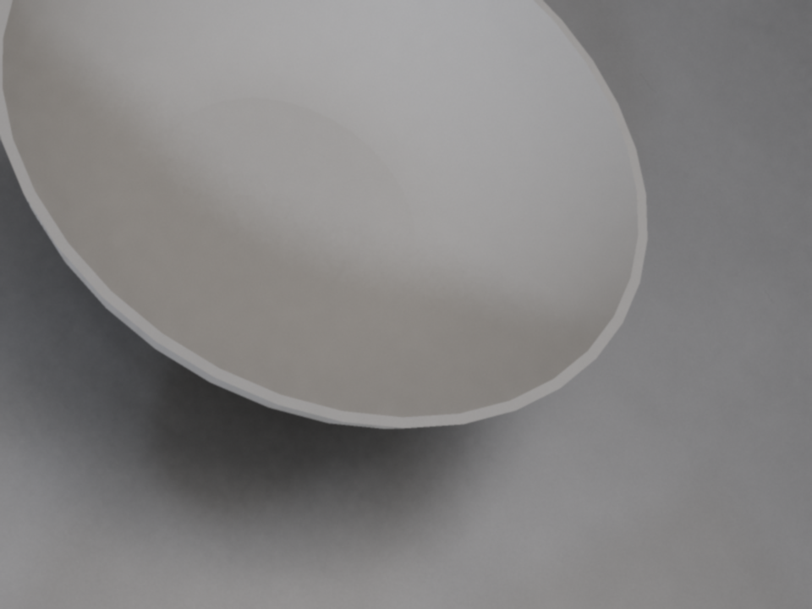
The depth of the spot at pixel [86, 157] is 49.3 centimeters.
The camera sees the bowl near [334, 193] at a depth of 53.0 centimeters.
In camera coordinates, the spot at pixel [283, 277] has a depth of 50.6 centimeters.
The distance between the camera and the spot at pixel [196, 173] comes out to 51.4 centimeters.
The depth of the spot at pixel [197, 37] is 53.4 centimeters.
